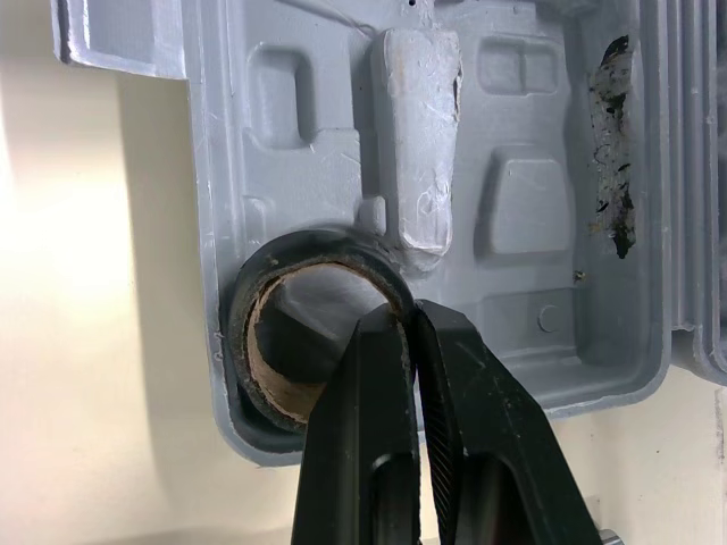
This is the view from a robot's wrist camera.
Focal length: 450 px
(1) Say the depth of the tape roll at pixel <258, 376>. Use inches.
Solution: About 3.6 inches
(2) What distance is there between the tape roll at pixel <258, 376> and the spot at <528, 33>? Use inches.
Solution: About 4.4 inches
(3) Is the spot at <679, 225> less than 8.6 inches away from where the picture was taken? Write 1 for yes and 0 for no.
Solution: 1
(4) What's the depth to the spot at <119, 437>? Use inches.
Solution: About 3.8 inches
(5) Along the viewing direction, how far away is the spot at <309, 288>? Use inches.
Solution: About 3.9 inches
